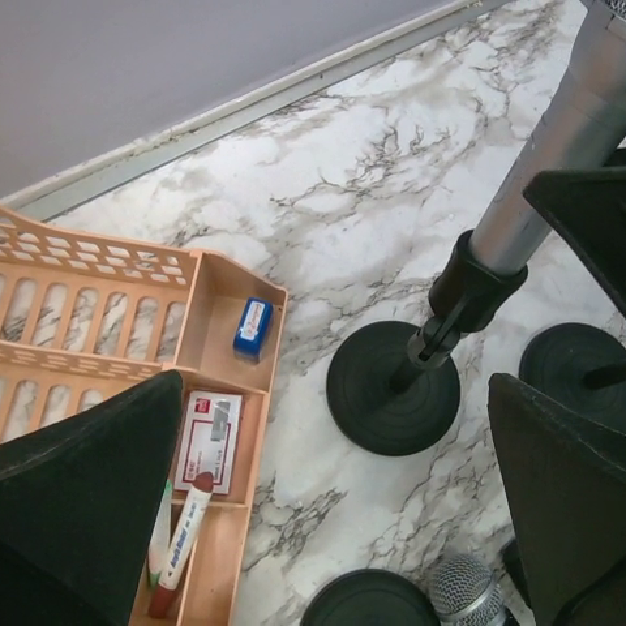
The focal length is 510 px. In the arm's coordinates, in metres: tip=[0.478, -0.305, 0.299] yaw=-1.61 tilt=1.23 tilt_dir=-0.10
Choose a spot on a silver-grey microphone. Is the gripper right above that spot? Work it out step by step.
Silver-grey microphone: at (464, 592)
Where the gripper would land: (291, 462)
Offset right in the image ≈ 0.120 m
Offset up in the image ≈ -0.090 m
Image right, in the arm's axes = (cos(yaw), sin(yaw)) = (cos(-1.61), sin(-1.61)) = (-0.039, -0.999)
Image up, in the arm's axes = (-sin(yaw), cos(yaw)) = (0.999, -0.039)
Move = offset right · image right + offset up · image up = 0.120 · (-0.039, -0.999) + (-0.090) · (0.999, -0.039) = (-0.095, -0.116) m
Goal = tip + move = (0.478, -0.305) + (-0.095, -0.116) = (0.383, -0.421) m
Length of the move = √((-0.095)² + (-0.116)²) = 0.150 m
Lined up (within 0.02 m)? 0.150 ≥ 0.02, so no
